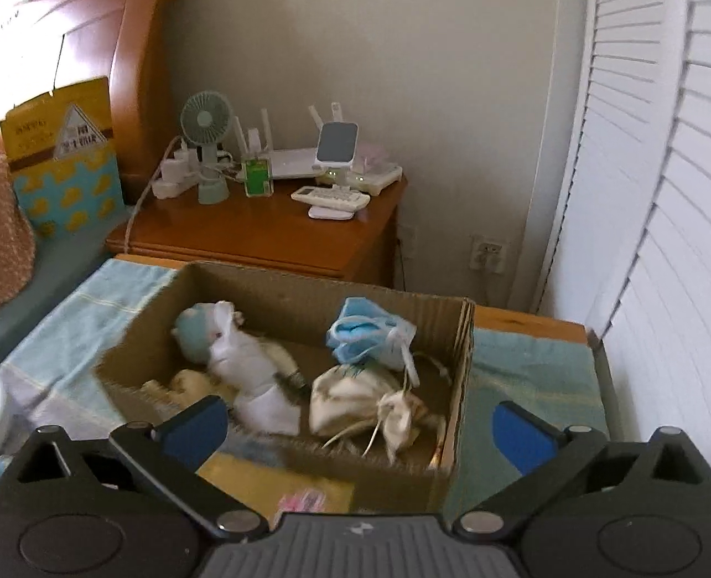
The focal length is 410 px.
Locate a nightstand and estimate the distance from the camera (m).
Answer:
[265, 226], 0.656 m

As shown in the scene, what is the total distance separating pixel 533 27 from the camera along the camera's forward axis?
0.620m

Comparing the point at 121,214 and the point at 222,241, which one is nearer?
the point at 222,241

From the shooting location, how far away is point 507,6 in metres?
0.613

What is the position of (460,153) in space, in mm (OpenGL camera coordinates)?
(217, 284, -812)

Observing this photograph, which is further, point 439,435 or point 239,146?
point 239,146

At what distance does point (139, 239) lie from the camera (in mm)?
643

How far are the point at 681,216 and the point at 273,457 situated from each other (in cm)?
31.1

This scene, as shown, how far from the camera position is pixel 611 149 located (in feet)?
1.544

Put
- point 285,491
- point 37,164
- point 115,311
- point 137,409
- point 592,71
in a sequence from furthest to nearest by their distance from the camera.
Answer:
1. point 37,164
2. point 592,71
3. point 115,311
4. point 137,409
5. point 285,491

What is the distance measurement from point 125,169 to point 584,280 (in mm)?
920

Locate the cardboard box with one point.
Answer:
(458, 347)

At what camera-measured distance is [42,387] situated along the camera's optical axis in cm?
29.6

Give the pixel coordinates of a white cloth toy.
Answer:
[254,364]

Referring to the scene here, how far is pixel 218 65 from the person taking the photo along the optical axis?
0.823m

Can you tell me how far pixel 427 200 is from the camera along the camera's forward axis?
891 mm

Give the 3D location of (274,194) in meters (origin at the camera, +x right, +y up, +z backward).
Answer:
(-0.153, 0.181, -0.761)

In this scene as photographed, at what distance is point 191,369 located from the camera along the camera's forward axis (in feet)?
0.988

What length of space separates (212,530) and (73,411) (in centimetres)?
32.0

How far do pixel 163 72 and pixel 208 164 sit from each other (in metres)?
0.285
